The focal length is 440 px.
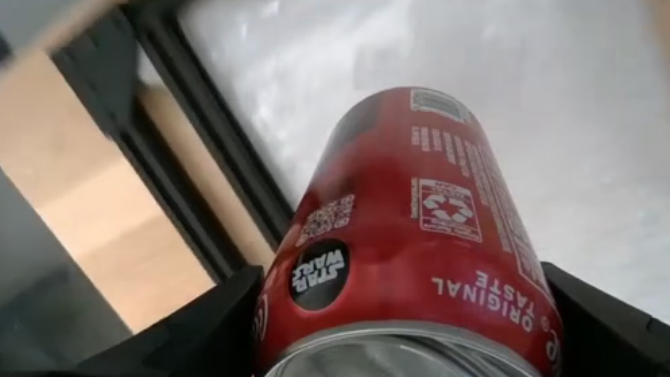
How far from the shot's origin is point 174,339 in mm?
67

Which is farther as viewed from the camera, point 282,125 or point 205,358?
point 282,125

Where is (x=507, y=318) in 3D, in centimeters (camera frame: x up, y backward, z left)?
(-2.1, -6.9, -2.8)

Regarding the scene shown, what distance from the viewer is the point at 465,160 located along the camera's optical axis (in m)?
0.10

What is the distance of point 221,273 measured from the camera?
1.016 feet

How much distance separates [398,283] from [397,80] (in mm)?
210

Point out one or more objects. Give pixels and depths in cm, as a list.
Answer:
- red can (410, 257): 7.4 cm

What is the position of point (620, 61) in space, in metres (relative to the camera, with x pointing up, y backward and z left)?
(0.069, -0.236, -0.155)

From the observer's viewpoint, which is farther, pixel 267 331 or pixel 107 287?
pixel 107 287

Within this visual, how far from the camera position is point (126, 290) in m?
0.35

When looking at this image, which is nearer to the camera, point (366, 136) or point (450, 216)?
point (450, 216)

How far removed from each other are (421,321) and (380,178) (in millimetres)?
36

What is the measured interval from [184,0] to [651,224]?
310 mm

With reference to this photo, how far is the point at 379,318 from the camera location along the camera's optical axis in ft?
0.22

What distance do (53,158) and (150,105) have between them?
0.09 m

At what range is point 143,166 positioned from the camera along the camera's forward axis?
29.1 centimetres

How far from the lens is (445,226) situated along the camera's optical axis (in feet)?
0.26

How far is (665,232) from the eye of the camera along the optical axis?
25.9 cm
